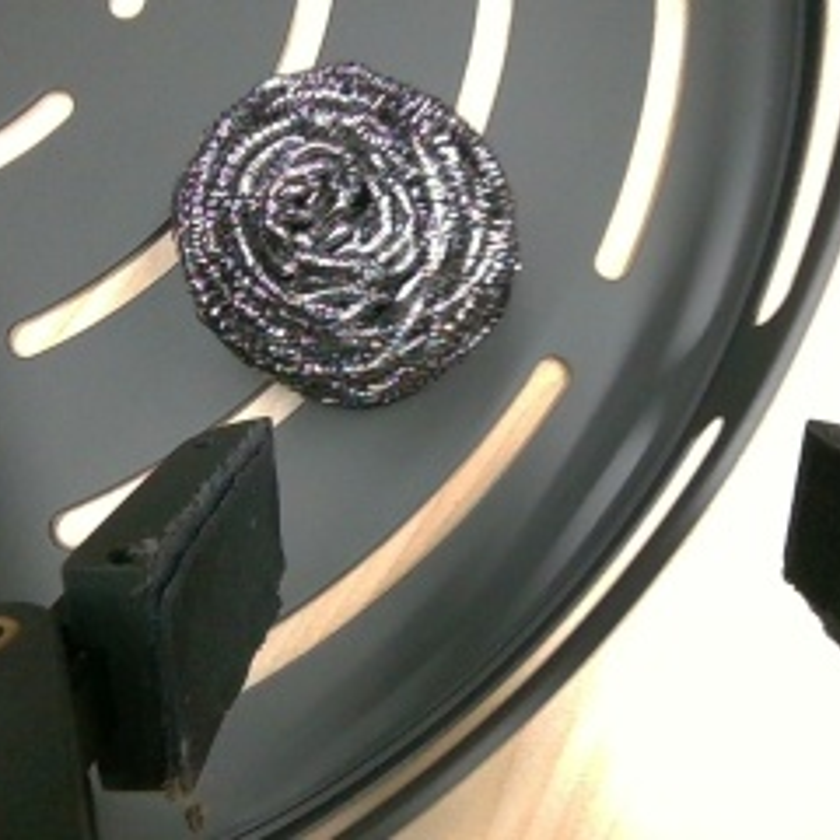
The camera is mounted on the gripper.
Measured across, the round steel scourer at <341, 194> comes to 0.058 m.
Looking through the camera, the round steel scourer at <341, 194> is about 0.123 m away.
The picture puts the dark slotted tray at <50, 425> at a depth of 0.156 m.
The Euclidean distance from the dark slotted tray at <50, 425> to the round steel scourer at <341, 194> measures 0.083 m.
